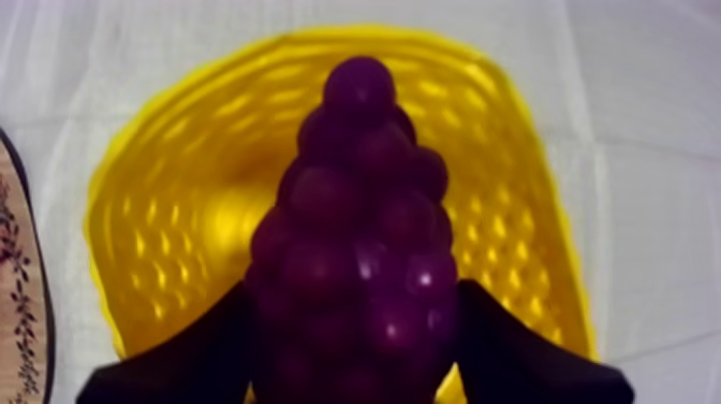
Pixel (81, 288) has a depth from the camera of 21.4 cm.
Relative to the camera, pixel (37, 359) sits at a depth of 19.1 cm.
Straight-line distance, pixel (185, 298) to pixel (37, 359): 14.0 cm.
